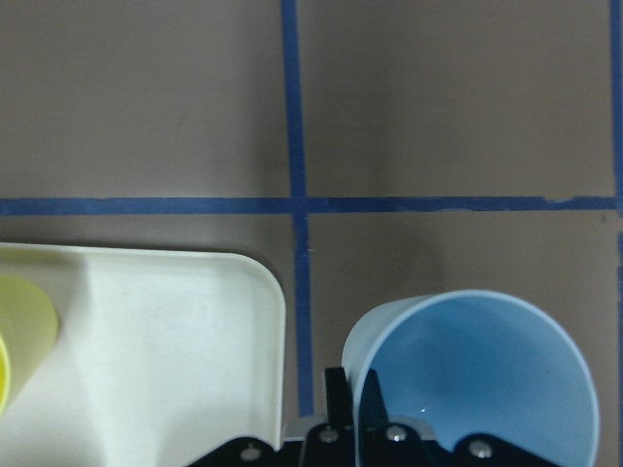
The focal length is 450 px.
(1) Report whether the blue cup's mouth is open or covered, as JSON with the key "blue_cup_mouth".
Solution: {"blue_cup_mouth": "open"}
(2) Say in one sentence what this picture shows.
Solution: A dark gripper is at the rim of a light blue cup on a grey-brown surface marked with blue lines, beside a white tray with a yellow object in it.
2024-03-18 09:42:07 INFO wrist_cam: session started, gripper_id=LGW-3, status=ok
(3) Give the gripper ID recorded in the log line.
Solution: LGW-3
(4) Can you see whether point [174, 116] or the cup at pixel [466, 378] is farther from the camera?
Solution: point [174, 116]
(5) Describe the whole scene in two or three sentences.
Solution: The view looks down on a grey-brown surface divided by crossing blue lines. A white tray with a yellow, rounded object sits on the left, and a light blue cup is on the lower right. Dark gripper parts reach in from the bottom edge, over the near side of the blue cup.
